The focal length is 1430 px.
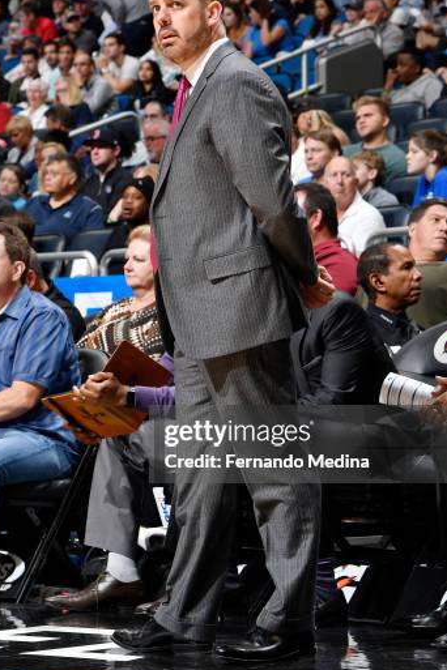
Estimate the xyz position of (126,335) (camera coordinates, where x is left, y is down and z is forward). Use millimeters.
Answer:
(379, 0, 5564)

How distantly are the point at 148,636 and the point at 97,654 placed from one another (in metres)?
0.14

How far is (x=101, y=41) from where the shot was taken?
15.1 m

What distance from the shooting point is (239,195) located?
3.57 m

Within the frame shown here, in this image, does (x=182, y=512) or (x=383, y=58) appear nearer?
(x=182, y=512)

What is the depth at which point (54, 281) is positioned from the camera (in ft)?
24.3

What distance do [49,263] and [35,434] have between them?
3174 millimetres

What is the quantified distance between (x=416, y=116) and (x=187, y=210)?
708 cm

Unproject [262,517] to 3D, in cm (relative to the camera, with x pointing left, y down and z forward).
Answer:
(-10, 46, 360)

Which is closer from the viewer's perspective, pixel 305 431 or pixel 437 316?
pixel 305 431

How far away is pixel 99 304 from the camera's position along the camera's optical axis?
7247 mm

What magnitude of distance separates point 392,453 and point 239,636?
2.39 ft

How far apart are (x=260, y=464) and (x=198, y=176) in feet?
2.42

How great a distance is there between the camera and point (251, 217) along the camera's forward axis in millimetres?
3541

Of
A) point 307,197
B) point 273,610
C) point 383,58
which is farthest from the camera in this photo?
point 383,58

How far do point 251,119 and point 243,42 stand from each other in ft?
33.3

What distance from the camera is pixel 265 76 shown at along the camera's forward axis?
3.64m

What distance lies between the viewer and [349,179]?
7.17 m

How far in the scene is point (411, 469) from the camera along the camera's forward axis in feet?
14.0

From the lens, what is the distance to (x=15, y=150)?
12248 millimetres

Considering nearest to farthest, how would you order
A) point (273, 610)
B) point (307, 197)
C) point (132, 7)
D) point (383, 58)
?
point (273, 610)
point (307, 197)
point (383, 58)
point (132, 7)

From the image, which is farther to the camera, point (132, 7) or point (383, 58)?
point (132, 7)

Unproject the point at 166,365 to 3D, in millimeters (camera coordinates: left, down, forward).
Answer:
(186, 98, 4681)
